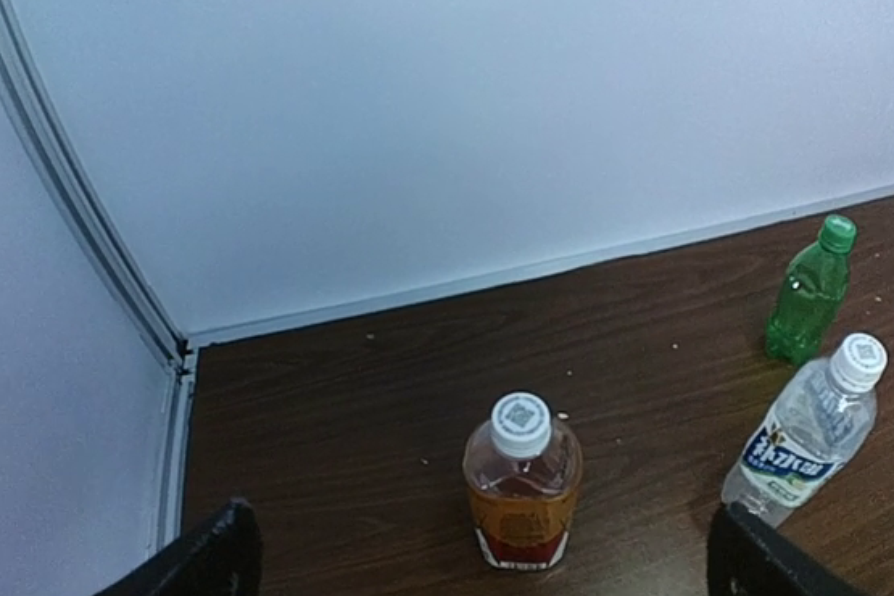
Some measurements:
Suppose the planner mirrors the frame horizontally. Which side, left or right, holds the small green bottle at pixel column 812, row 292?
left
Scanning the image left to right, which of the white cap at pixel column 522, row 427 or the small green bottle at pixel column 812, row 292 would the arm reach last?
the small green bottle
If you set aside whichever of the small green bottle at pixel column 812, row 292 and the white cap at pixel column 522, row 427 is farther from the camera, is the white cap at pixel column 522, row 427 what remains?
yes
Relative to the small green bottle at pixel column 812, row 292, does the white cap at pixel column 522, row 427 belong to the foreground or the background of the shot?
the foreground
